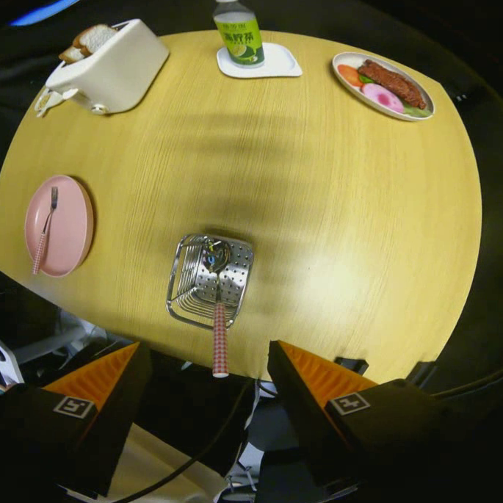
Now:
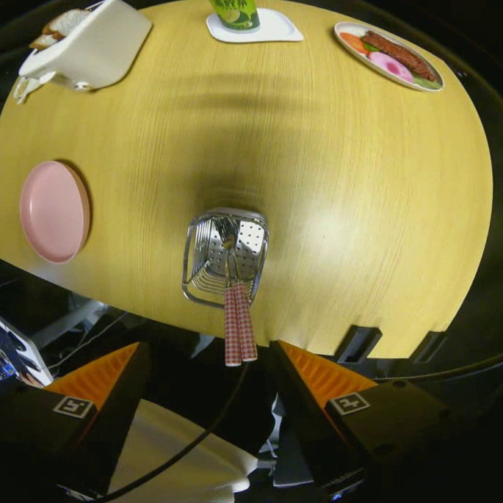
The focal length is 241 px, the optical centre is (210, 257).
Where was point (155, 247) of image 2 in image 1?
[146, 270]
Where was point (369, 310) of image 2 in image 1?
[355, 342]
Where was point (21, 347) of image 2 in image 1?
[1, 357]
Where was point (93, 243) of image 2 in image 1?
[91, 259]
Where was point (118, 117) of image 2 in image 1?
[127, 144]
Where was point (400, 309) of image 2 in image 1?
[387, 341]
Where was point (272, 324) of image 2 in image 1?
[254, 353]
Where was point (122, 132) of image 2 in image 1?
[130, 158]
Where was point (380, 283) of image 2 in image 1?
[365, 314]
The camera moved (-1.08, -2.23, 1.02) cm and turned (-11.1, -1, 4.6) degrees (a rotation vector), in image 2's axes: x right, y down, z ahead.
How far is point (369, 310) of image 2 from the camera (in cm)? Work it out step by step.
Match in image 1: (355, 342)
Lens distortion: too large to triangulate
Depth ≈ 27.6 cm
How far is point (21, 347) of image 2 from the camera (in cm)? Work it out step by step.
Match in image 1: (1, 357)
Lens distortion: too large to triangulate
Depth ≈ 67.8 cm
